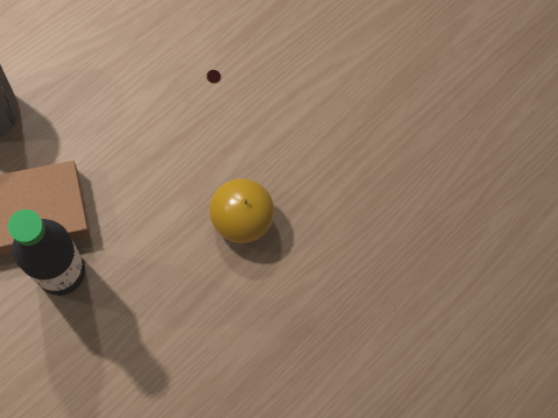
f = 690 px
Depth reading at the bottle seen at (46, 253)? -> About 64.8 cm.
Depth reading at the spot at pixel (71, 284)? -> About 77.5 cm.
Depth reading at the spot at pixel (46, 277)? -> About 68.8 cm.
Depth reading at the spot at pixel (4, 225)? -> About 77.9 cm.
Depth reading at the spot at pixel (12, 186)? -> About 79.2 cm.
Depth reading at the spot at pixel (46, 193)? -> About 79.7 cm.
